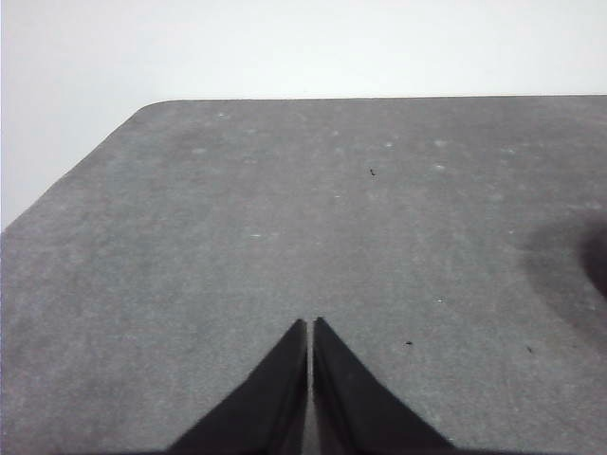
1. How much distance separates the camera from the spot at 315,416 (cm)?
around 22.7 centimeters
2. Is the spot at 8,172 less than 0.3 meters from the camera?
nope
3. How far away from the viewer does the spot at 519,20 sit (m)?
around 0.636 meters
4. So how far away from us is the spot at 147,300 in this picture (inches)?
around 12.0 inches
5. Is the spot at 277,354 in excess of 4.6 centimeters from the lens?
yep
